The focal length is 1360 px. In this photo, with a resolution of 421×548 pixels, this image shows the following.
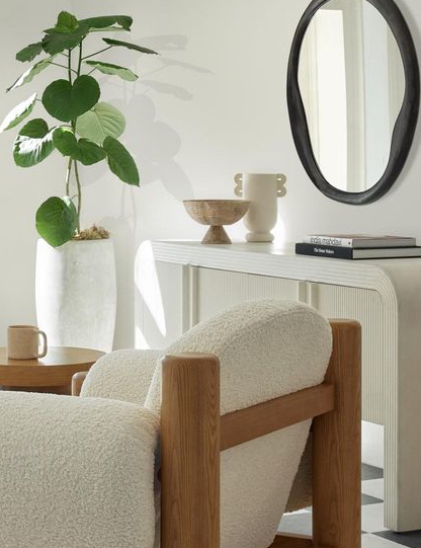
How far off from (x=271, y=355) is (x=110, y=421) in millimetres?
411

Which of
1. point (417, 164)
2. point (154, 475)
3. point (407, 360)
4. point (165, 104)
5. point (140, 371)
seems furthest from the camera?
point (165, 104)

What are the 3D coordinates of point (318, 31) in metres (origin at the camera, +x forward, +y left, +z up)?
(4.94, -0.39, 0.87)

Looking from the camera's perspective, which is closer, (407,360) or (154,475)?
(154,475)

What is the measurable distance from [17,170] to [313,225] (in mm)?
2075

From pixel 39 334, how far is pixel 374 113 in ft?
4.46

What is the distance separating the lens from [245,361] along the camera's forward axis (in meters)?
2.55

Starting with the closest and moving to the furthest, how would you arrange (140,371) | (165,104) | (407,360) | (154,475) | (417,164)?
(154,475)
(140,371)
(407,360)
(417,164)
(165,104)

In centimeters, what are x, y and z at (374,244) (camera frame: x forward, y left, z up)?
(409, -49, 9)

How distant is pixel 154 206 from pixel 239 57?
94 cm

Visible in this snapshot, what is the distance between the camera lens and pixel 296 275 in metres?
4.29

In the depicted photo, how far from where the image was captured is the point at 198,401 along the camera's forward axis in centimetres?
238

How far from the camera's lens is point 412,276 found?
3.85 m

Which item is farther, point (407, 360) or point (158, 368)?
point (407, 360)

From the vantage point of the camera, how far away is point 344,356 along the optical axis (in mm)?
2962

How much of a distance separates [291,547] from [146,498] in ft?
2.61

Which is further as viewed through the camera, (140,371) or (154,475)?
(140,371)

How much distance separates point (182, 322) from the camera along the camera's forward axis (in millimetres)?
5117

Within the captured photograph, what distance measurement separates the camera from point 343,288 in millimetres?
4292

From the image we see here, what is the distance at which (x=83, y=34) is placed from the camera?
5.83m

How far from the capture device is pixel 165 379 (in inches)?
93.9

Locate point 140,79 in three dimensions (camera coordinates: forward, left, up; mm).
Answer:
(6208, 322, 890)

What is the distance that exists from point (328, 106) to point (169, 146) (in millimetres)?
1232
